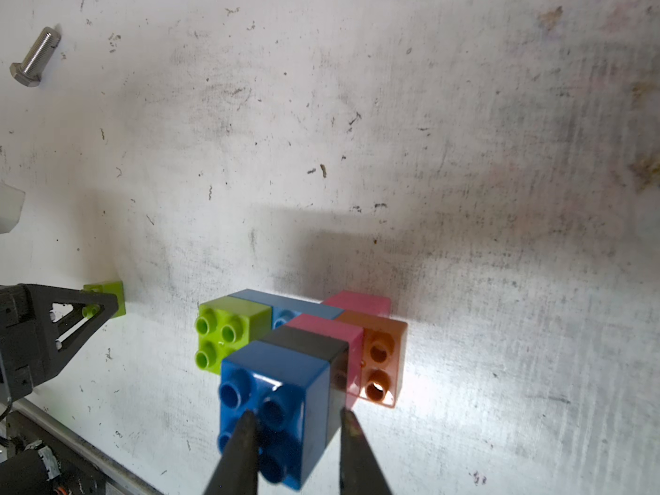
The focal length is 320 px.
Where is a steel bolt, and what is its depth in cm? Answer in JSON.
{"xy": [28, 70], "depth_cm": 33.5}
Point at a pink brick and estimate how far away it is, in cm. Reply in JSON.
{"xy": [372, 304], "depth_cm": 18.2}
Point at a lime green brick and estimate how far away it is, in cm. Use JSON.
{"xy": [234, 320], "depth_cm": 16.4}
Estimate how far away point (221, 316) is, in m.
0.168
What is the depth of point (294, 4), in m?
0.209
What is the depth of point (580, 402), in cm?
15.5
